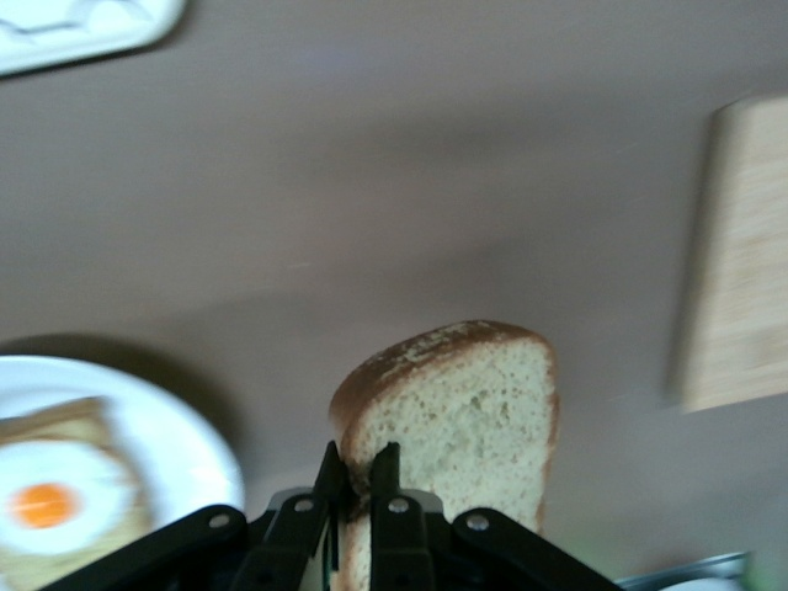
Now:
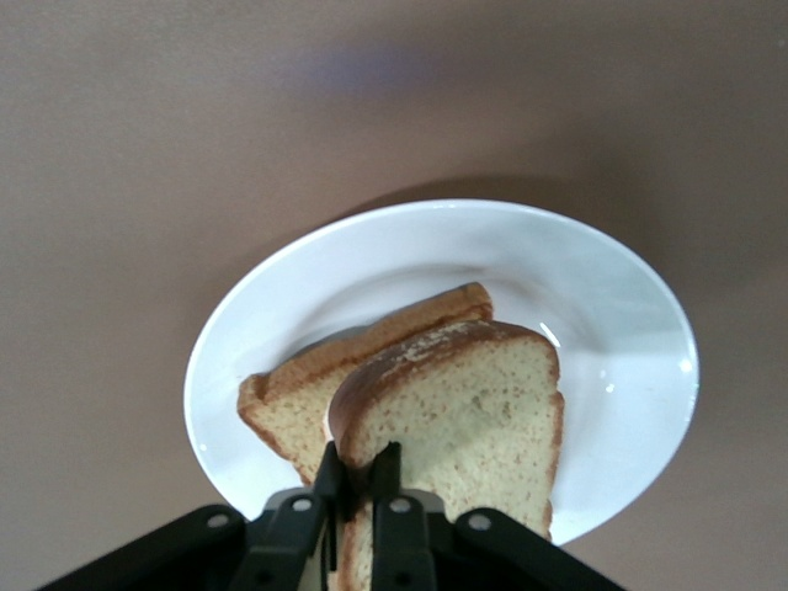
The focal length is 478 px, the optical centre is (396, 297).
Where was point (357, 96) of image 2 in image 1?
[3, 281]
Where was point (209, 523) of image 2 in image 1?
on the gripper
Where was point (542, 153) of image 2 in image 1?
[133, 325]
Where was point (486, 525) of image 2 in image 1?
on the gripper
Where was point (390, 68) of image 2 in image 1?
[25, 269]
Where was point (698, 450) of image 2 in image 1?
hidden
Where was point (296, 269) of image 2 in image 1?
out of view
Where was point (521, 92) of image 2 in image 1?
[113, 292]
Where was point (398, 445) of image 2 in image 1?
moved
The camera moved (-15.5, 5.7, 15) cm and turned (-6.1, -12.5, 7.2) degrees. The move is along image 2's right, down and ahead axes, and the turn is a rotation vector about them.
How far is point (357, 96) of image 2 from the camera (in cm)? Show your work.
Same point in image 1: (3, 281)
Lens distortion: small
Without the rotation = (3, 281) rotated by (6.1, 12.5, -7.2) degrees = (150, 272)
Shift in x = 150 - 357 = -207 px
Pixels from centre = 150 - 396 = -246 px
Depth = (focal length × move right - pixels from centre × move ahead) / shift = (478 × (-15.5) - (-246) × 15) / (-207) = (-7409 - (-3690)) / (-207) = -3719 / (-207) = 18.0 cm
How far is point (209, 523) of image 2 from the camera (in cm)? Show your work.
Same point in image 1: it moves with the camera, so can't triangulate
Depth by eye ≈ 10.7 cm
